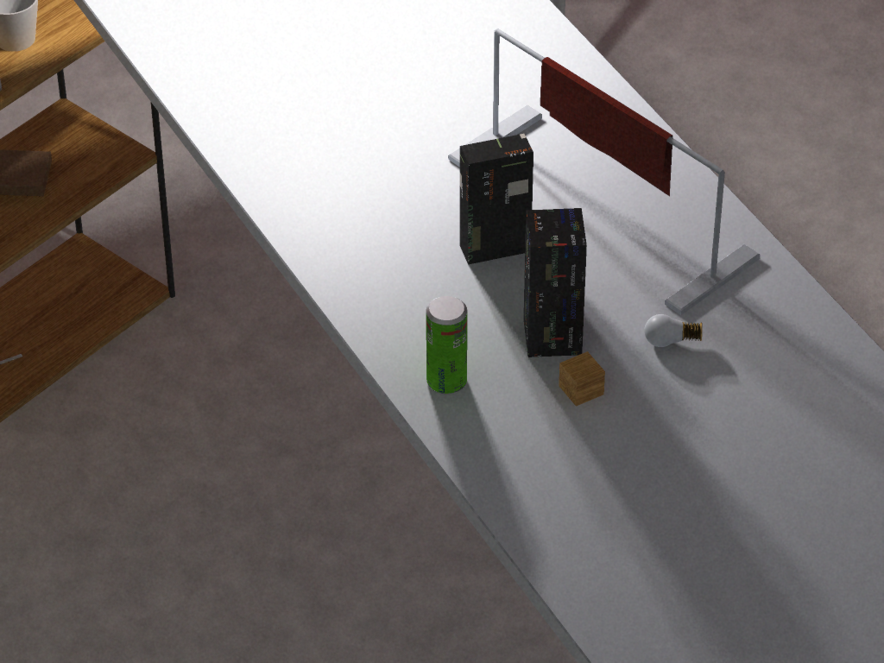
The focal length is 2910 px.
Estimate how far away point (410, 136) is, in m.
4.178
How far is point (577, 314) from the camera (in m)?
3.804
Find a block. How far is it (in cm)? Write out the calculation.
Position in the image: (582, 378)
Edges: (560, 387), (603, 369)
Apparent size = √((603 − 560)² + (387 − 369)²) = 47 px
True size ≈ 6.2 cm
Depth = focal length × true size / apparent size = 2910 × 6.2 / 47 = 383.9 cm
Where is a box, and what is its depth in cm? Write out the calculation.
Position in the image: (554, 281)
Edges: (524, 282), (584, 283)
Apparent size = √((584 − 524)² + (283 − 282)²) = 60 px
True size ≈ 7.9 cm
Depth = focal length × true size / apparent size = 2910 × 7.9 / 60 = 383.1 cm
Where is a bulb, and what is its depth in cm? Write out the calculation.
Position in the image: (670, 331)
Edges: (645, 330), (702, 330)
Apparent size = 702 − 645 = 57 px
True size ≈ 7.6 cm
Depth = focal length × true size / apparent size = 2910 × 7.6 / 57 = 388.0 cm
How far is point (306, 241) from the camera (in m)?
4.020
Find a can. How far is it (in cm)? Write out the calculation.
Position in the image: (446, 344)
Edges: (426, 344), (466, 344)
Apparent size = 466 − 426 = 40 px
True size ≈ 5.1 cm
Depth = focal length × true size / apparent size = 2910 × 5.1 / 40 = 371.0 cm
